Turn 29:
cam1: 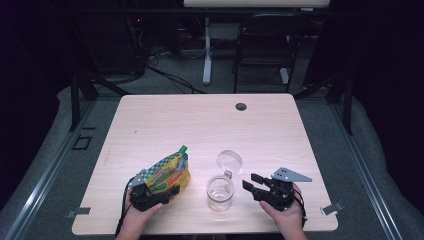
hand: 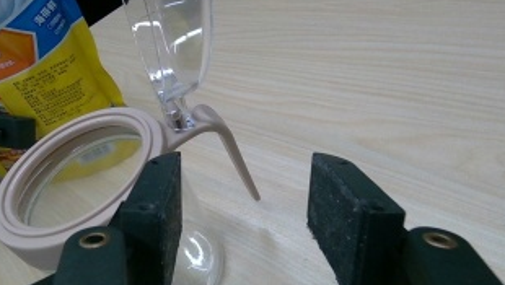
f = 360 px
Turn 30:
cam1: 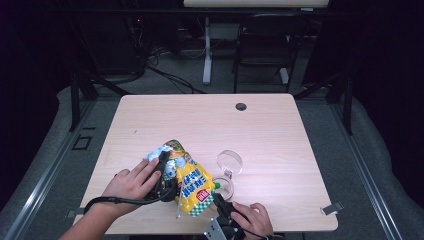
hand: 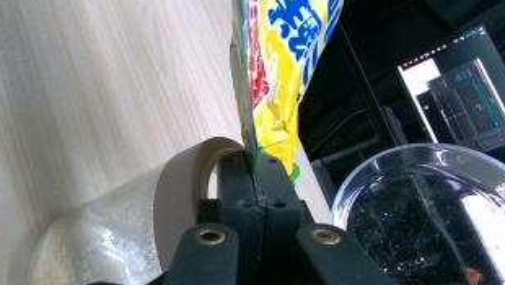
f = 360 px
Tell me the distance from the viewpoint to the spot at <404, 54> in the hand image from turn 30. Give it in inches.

71.1

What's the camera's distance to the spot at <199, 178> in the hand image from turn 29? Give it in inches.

10.1

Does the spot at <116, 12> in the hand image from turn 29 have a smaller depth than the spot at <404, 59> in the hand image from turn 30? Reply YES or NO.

YES

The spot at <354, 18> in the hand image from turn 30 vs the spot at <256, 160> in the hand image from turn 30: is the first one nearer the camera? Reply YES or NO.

NO

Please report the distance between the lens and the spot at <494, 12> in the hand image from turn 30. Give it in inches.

85.1

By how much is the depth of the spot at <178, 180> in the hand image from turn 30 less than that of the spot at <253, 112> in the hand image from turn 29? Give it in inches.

7.1

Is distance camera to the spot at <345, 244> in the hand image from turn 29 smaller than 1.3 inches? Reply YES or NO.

NO

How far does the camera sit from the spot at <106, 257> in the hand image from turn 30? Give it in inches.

5.0

